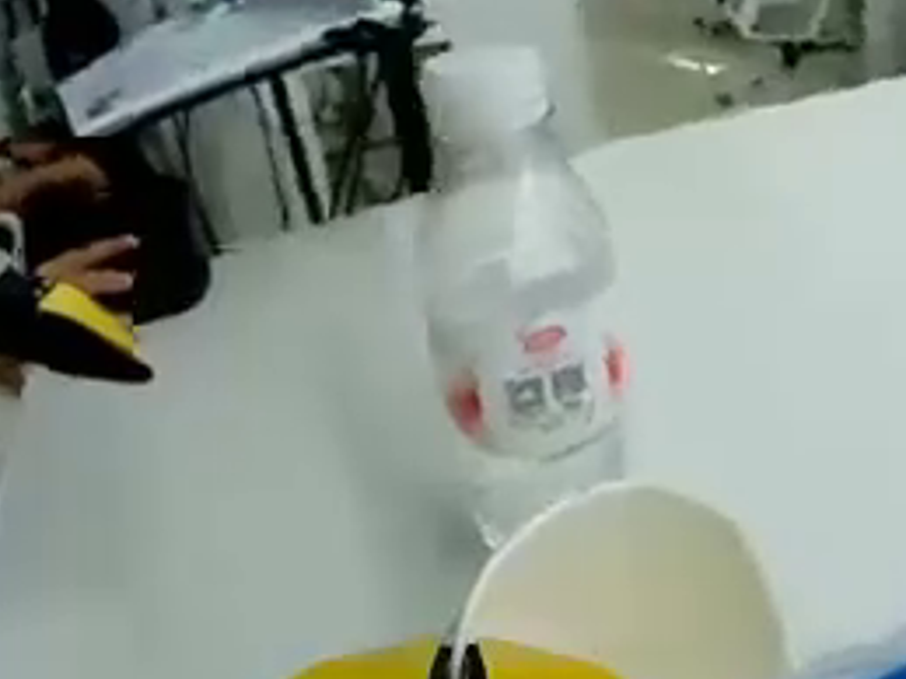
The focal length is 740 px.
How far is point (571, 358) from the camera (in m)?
0.205
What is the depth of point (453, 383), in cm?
22.0
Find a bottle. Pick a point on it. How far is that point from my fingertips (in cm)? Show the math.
Where the fingertips would meet: at (506, 619), depth ~ 12.8 cm
Bottle: at (519, 253), depth ~ 19.3 cm
Ahead = object depth - fingertip depth = 19.3 - 12.8 = 6.5 cm
Right of the fingertips ~ 0.8 cm
Down from the fingertips ~ -7.2 cm
Distance = sqrt(ahead**2 + right**2 + down**2) = sqrt(6.5**2 + 0.8**2 + (-7.2)**2) = 9.7 cm
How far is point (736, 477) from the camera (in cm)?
27.9
